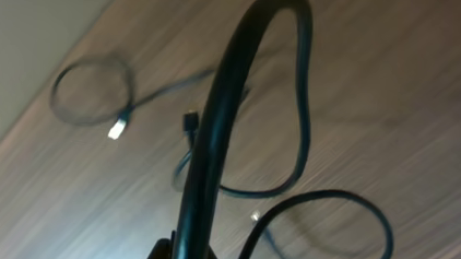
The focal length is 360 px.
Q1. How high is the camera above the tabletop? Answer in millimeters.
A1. It's 398 millimeters up.

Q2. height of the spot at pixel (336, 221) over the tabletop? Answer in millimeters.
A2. It's 0 millimeters up.

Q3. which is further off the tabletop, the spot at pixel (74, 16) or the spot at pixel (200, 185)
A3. The spot at pixel (200, 185) is higher.

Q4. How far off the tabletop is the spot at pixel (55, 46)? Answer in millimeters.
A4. Its height is 25 millimeters.

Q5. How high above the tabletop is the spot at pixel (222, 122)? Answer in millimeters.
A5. It's 326 millimeters up.

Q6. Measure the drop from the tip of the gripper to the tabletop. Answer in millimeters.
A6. The tips are 310 millimeters up.

